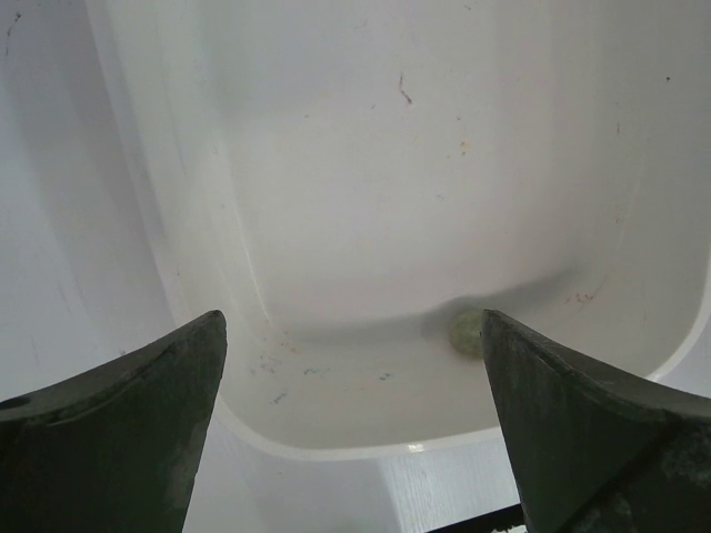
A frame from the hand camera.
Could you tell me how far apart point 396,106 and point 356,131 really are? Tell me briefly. Just about 0.028 m.
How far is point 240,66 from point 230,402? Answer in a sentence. My estimate is 0.184 m.
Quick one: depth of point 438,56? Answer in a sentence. Point 438,56 sits about 0.255 m away.
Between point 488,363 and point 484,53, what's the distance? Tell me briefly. approx 0.201 m
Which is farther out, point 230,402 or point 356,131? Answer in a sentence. Point 356,131 is the farther one.
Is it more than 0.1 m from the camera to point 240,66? yes
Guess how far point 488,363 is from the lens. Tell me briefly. Roughly 0.141 m.
